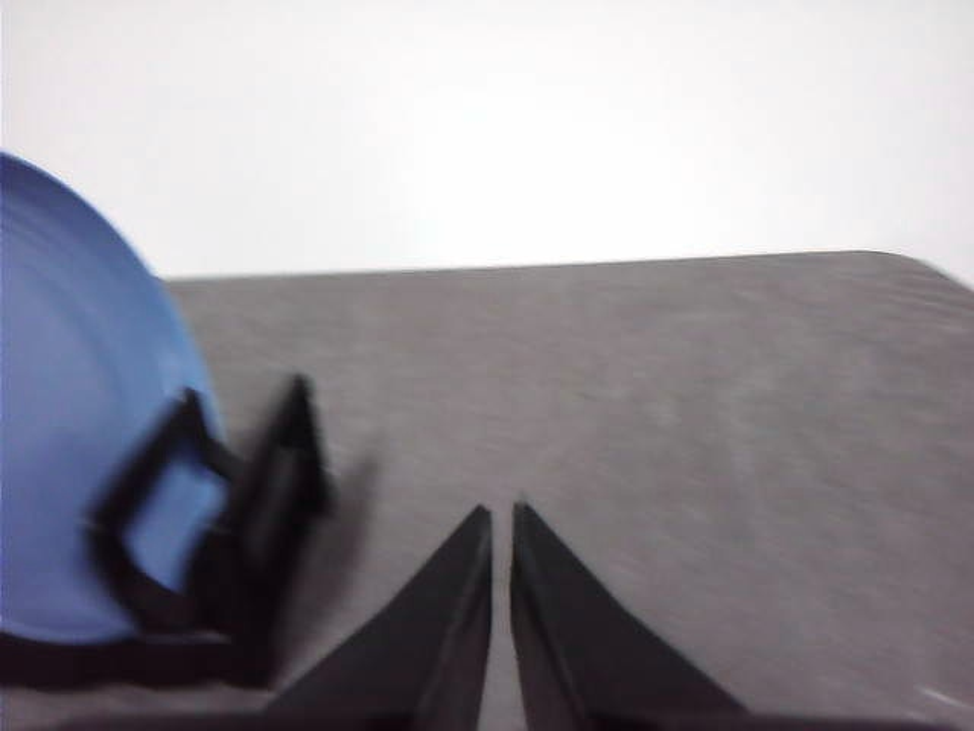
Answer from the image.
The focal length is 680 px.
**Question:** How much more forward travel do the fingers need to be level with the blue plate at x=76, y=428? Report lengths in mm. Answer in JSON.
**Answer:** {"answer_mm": 172}

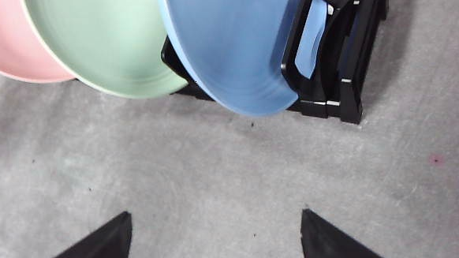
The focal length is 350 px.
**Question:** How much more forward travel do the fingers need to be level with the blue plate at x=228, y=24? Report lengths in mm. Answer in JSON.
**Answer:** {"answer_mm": 186}

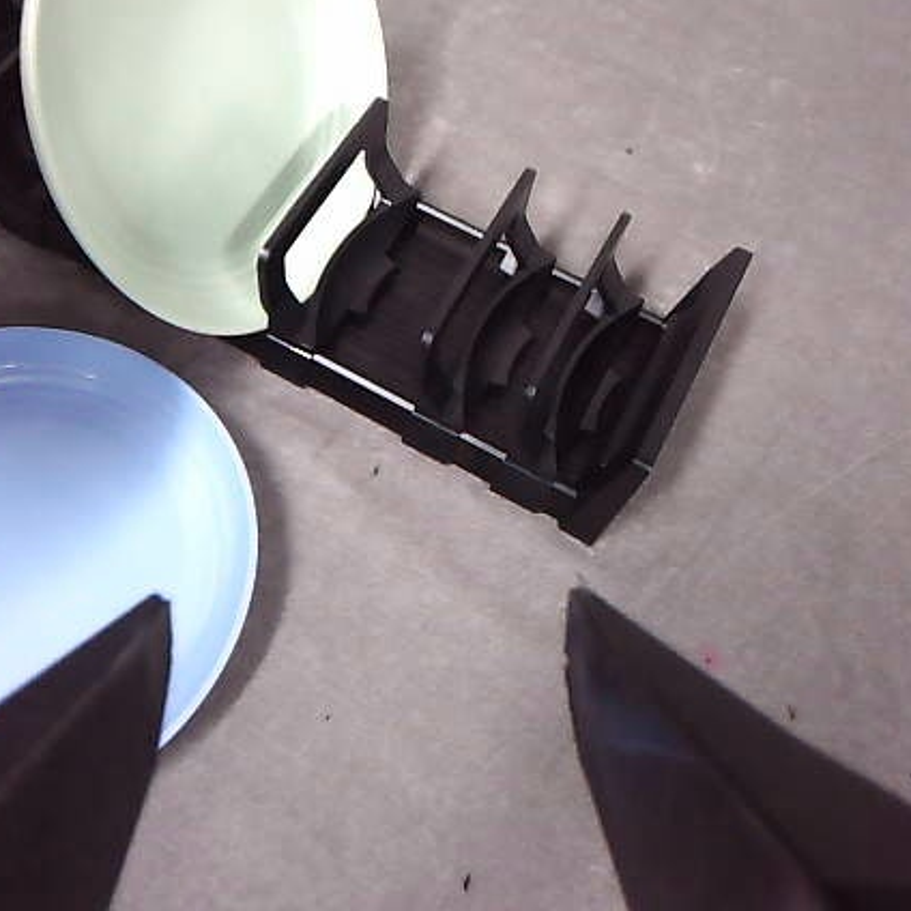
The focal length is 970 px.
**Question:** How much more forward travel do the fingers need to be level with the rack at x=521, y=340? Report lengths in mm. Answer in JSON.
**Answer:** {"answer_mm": 324}

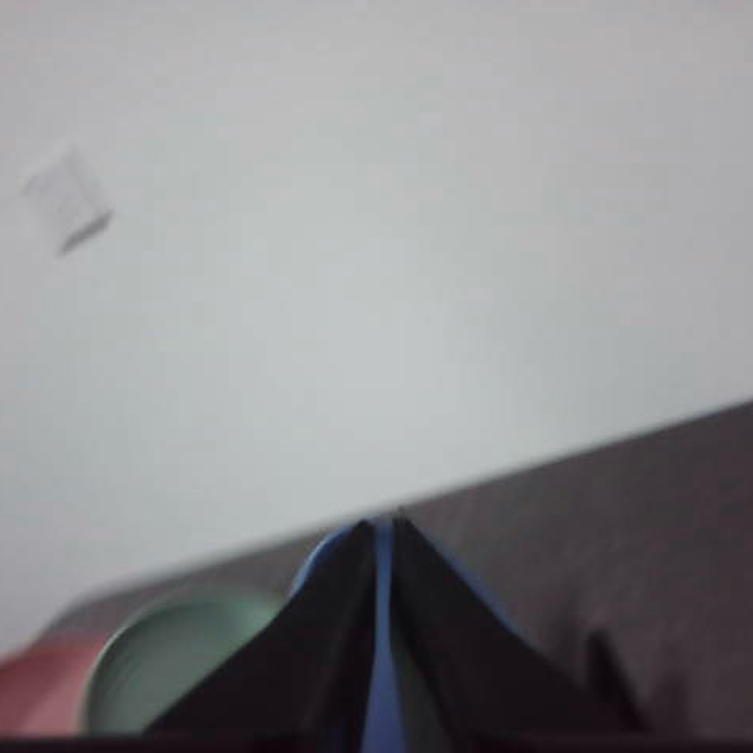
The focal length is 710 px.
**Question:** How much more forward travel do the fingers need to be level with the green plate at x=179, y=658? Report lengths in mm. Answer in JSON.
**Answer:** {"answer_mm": 262}

